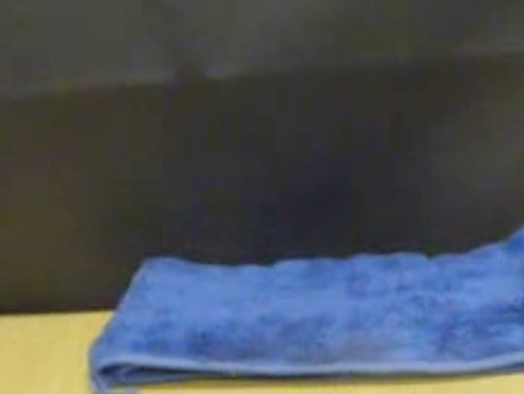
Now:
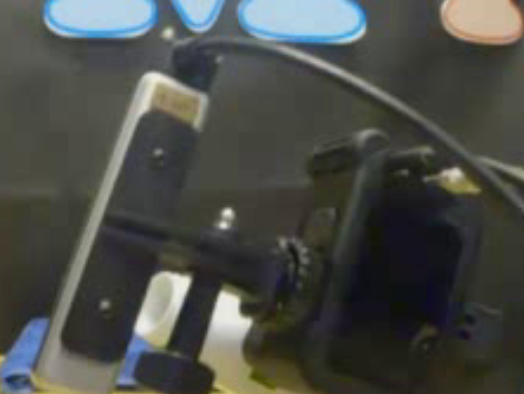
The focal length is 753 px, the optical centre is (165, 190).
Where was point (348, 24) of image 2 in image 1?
out of view
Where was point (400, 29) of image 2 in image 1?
out of view
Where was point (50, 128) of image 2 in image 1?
out of view
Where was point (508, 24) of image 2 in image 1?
out of view
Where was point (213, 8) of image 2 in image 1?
out of view
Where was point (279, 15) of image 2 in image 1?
out of view
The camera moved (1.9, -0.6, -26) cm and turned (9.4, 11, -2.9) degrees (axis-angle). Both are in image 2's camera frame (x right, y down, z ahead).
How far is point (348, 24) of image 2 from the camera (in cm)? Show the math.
Same point in image 1: out of view, so can't triangulate
Estimated depth ≈ 88.0 cm
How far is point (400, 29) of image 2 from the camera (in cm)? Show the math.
Same point in image 1: out of view, so can't triangulate
Estimated depth ≈ 89.8 cm
